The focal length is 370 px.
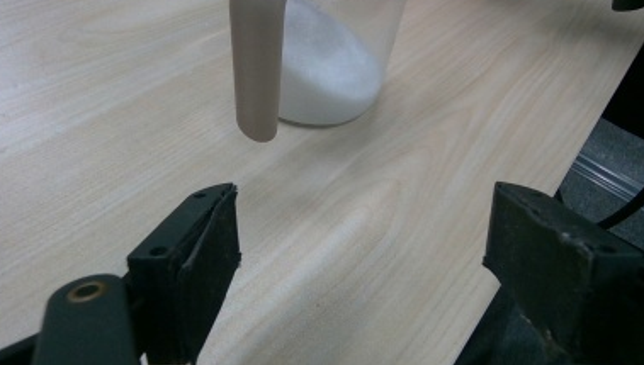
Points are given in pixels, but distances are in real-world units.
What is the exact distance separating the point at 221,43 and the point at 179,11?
0.04m

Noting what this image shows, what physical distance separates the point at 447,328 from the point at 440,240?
38 mm

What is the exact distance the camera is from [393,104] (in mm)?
210

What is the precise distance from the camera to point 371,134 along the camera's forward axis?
0.19 metres

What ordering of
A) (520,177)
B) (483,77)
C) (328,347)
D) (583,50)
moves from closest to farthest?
(328,347) < (520,177) < (483,77) < (583,50)

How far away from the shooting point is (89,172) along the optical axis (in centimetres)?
16.3

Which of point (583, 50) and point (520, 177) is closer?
point (520, 177)

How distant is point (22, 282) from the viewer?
0.432 ft

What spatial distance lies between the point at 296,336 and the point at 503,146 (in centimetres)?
14.9

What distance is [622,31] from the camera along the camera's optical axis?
0.30 m

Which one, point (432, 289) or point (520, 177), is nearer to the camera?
point (432, 289)

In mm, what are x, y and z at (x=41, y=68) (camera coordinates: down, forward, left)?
(-60, 197, 147)

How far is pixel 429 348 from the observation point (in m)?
0.13

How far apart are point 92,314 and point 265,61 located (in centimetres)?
9.1

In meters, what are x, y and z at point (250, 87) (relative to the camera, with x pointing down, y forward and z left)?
(-0.034, 0.133, 0.025)

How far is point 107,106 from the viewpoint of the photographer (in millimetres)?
187

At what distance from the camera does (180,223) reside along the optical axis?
0.256ft

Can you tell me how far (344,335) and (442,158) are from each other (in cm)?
10.3

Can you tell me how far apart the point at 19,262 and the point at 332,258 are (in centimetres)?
11.4

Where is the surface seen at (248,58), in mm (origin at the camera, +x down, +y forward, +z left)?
(-42, 124, 24)

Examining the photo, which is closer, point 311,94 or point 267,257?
point 267,257

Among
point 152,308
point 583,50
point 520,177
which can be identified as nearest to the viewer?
point 152,308

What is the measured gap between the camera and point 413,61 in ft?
0.78
